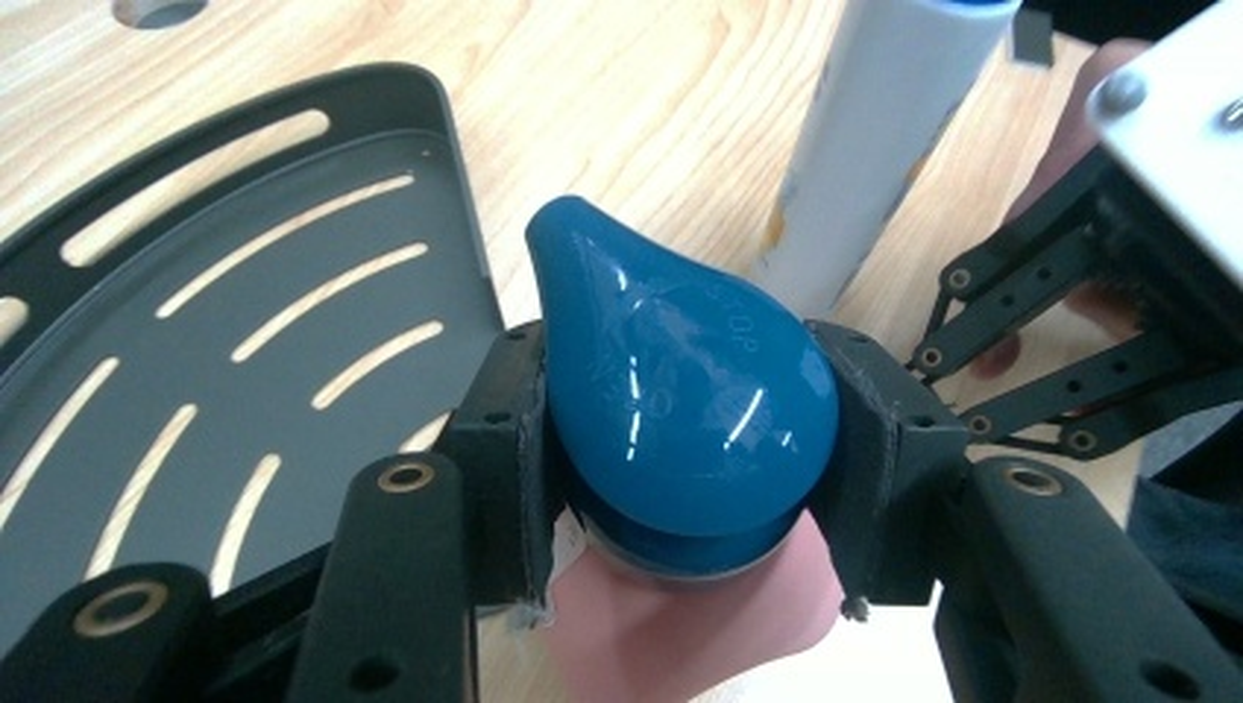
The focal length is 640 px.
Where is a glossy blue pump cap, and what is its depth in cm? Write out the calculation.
Pixel: (693, 391)
Endpoints: (545, 351), (813, 484)
Apparent size = sqrt((813 - 545)^2 + (484 - 351)^2) = 299 px
Real size ≈ 4.0 cm
Depth = focal length * real size / apparent size = 640 * 4.0 / 299 = 8.6 cm
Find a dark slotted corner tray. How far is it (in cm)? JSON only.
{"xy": [203, 423], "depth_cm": 23.2}
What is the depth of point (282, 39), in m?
0.334
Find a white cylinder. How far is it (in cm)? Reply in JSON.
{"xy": [913, 45], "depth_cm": 14.0}
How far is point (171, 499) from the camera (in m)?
0.219
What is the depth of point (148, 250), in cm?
26.3
